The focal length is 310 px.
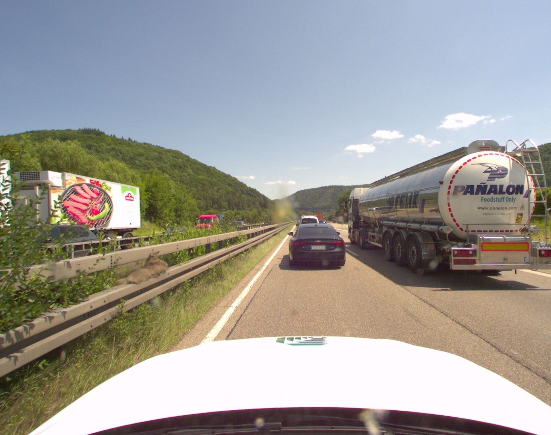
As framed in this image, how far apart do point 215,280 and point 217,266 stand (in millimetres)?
1380

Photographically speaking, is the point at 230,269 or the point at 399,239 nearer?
the point at 230,269

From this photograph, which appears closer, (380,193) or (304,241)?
(304,241)

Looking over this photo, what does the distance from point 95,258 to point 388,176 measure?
12.7m

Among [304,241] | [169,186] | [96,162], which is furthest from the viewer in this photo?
[169,186]

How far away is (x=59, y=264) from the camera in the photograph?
2997mm

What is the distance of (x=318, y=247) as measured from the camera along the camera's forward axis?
366 inches

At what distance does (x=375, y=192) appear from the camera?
45.8 feet

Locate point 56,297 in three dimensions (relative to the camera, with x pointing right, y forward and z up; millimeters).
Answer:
(-2035, 3056, -744)

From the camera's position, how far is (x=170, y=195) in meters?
59.4

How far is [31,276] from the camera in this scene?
2.71m

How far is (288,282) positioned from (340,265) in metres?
3.00

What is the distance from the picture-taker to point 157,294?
15.1 feet

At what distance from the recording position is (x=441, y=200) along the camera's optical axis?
702 cm

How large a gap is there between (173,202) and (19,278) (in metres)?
61.7

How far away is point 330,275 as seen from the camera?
27.3ft

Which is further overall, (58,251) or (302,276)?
(302,276)

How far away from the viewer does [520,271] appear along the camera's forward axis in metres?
7.41

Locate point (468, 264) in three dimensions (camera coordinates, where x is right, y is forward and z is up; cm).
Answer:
(405, 618, -97)

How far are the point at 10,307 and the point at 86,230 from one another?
103cm

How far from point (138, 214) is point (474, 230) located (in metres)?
19.8

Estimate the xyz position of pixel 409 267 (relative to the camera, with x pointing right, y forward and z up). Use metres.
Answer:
(4.24, 9.42, -1.55)

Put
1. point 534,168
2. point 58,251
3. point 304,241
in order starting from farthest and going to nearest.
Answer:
point 304,241 > point 534,168 > point 58,251
